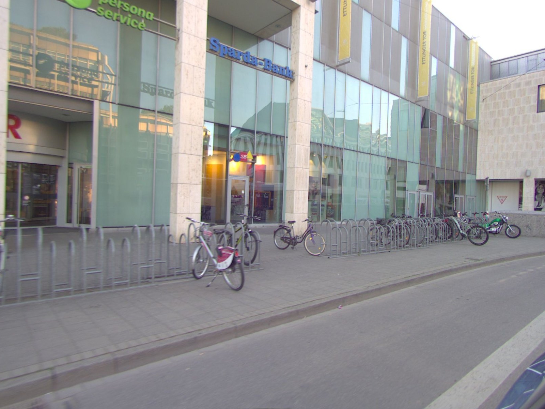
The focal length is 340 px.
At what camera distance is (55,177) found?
13590mm

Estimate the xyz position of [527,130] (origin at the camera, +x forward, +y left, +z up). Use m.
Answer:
(32.78, -24.39, 6.79)

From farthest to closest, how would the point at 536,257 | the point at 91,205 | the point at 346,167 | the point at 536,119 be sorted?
the point at 536,119 > the point at 346,167 > the point at 91,205 > the point at 536,257

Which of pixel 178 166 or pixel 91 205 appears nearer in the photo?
pixel 178 166

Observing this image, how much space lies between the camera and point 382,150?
2390 centimetres

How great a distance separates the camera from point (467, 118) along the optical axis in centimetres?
3336

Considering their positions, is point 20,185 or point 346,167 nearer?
point 20,185

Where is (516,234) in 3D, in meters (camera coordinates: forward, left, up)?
(16.98, -12.07, -1.43)

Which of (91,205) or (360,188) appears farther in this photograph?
(360,188)

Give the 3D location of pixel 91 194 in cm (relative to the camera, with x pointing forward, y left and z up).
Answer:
(1173, 634, 33)

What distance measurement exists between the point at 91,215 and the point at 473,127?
37902 millimetres

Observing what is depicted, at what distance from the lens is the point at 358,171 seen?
22.0 m

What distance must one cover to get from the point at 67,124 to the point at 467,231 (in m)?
16.4

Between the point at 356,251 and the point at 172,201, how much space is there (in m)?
5.88

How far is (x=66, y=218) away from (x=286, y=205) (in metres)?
8.99

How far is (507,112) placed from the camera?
111 feet

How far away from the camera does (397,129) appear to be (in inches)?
984

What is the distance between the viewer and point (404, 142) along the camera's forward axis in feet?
84.6

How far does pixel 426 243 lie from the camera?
1229 centimetres

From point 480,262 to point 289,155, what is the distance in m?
7.85

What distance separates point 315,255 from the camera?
370 inches

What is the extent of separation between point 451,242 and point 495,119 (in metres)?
28.4

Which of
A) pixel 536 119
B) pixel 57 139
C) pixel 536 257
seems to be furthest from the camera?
pixel 536 119
